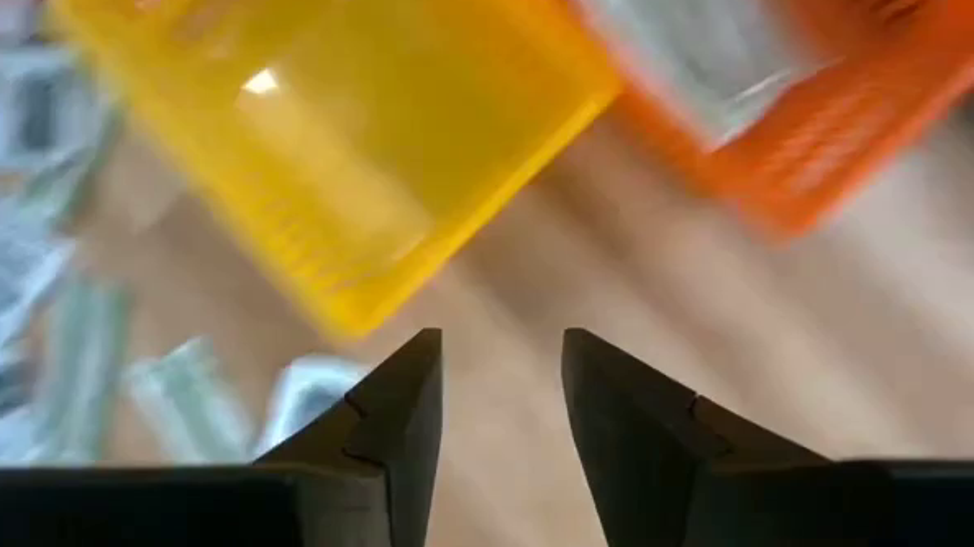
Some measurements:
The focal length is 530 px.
camera to the red-orange basket at x=812, y=110 distance pls
Round it. 0.20 metres
what in-plane offset gets the end effector aligned with the red-orange basket at x=812, y=110 in the wrist cam view
Round it. 0.12 metres to the right, 0.04 metres up
